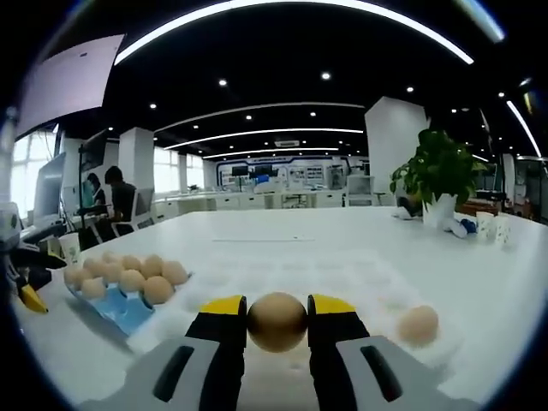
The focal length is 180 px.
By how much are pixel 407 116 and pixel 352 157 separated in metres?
3.00

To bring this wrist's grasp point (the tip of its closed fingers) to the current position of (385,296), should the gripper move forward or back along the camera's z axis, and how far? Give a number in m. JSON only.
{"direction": "forward", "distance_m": 0.031}

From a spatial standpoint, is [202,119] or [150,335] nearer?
[150,335]

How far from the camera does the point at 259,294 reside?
0.637 feet

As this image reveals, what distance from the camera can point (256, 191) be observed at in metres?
2.97

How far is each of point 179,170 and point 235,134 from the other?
2.19 m

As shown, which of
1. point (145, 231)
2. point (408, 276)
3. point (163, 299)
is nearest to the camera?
point (163, 299)

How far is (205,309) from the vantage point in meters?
0.08

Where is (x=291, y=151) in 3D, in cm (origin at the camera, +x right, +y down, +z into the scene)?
(46.6, -196.3, 557.0)

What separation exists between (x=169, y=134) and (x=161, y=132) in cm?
38.0

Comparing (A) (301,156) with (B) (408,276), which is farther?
(A) (301,156)

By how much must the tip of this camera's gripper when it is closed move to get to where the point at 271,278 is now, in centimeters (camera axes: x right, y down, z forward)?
(-1.9, 3.4, 10.4)

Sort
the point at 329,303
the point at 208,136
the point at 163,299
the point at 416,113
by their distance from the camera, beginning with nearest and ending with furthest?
the point at 329,303 → the point at 163,299 → the point at 416,113 → the point at 208,136

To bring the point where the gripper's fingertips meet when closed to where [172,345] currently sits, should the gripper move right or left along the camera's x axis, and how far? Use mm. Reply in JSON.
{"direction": "left", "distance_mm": 51}

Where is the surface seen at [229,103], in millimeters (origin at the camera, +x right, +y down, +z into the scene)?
(-1075, -2446, 3422)

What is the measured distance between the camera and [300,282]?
0.725 ft

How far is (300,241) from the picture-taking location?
470mm

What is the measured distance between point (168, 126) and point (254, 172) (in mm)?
2999

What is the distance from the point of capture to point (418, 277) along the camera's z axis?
0.22m

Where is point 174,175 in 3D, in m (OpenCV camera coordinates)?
(-3.351, -1.185, 5.141)

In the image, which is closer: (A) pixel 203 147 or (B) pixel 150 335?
(B) pixel 150 335

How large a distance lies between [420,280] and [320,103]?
4.28m

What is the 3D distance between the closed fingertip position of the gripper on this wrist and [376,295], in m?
0.11

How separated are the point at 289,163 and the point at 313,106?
2.17 meters

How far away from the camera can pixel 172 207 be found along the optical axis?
292.7cm

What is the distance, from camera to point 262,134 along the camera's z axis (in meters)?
5.28

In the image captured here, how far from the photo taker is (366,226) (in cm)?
57.5
